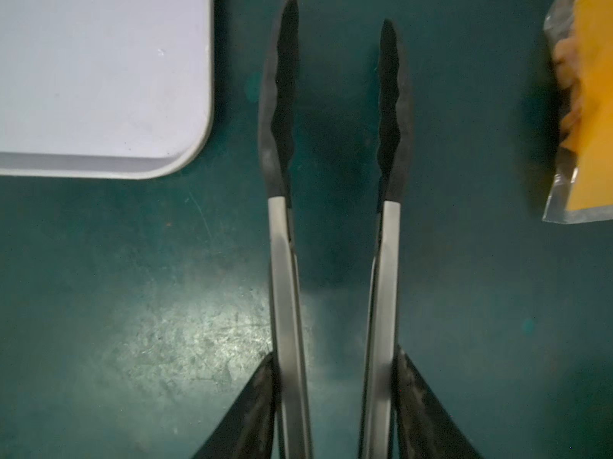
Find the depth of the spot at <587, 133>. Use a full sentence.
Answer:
In this image, the depth of the spot at <587, 133> is roughly 12.3 cm.
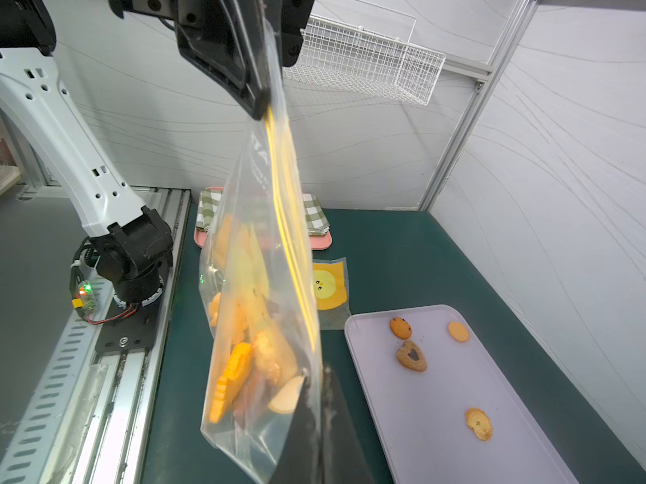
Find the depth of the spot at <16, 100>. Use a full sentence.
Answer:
In this image, the depth of the spot at <16, 100> is roughly 26.2 cm.
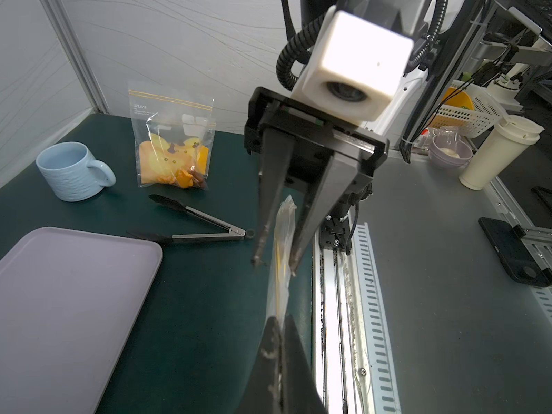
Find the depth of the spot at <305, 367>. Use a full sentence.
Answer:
In this image, the depth of the spot at <305, 367> is roughly 7.0 cm.
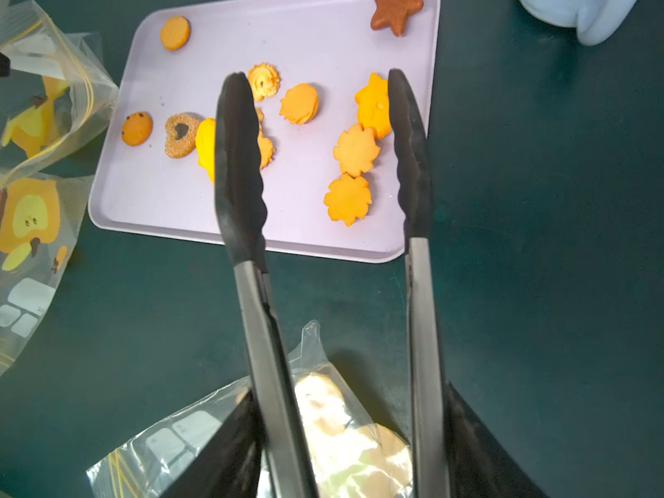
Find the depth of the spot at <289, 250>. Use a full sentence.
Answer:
In this image, the depth of the spot at <289, 250> is roughly 27.4 cm.
